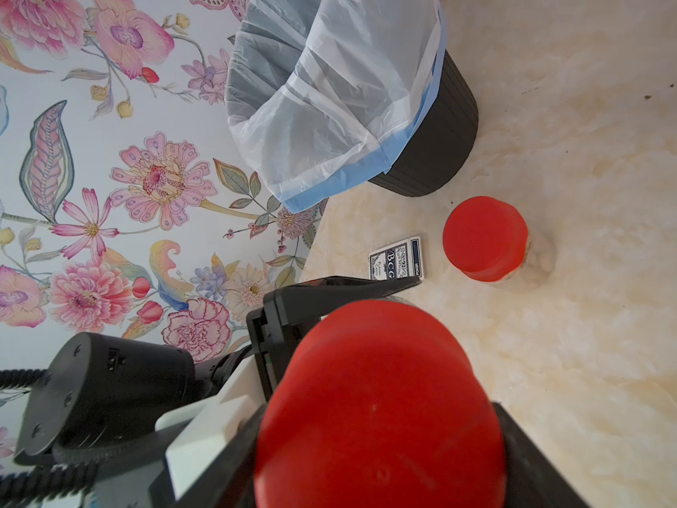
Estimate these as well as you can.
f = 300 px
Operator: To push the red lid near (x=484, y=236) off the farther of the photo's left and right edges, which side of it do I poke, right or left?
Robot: right
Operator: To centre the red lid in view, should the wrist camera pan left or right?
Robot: right
